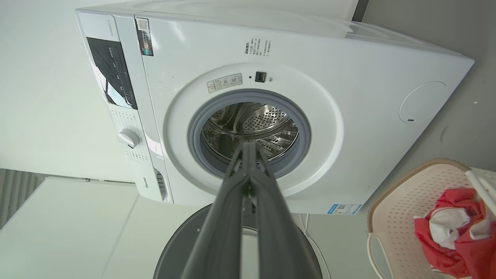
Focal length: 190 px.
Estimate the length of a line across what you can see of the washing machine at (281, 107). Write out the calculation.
True size ≈ 82.6 cm
Edges: (103, 96), (432, 118)
Size in pixels = √((432 − 103)² + (118 − 96)²) = 330 px
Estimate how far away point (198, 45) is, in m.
0.368
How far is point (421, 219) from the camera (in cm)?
42.2
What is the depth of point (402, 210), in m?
0.487
